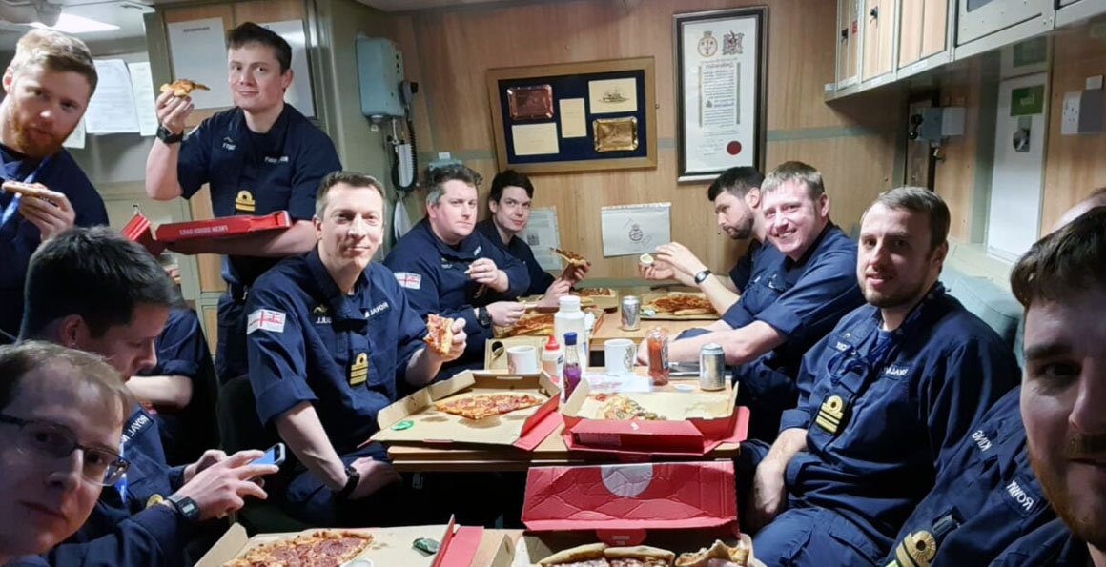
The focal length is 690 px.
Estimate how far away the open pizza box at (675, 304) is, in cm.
336.1
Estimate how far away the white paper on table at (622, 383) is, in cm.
236.5
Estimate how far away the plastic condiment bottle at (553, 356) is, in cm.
236.1
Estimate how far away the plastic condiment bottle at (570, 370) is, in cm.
227.7
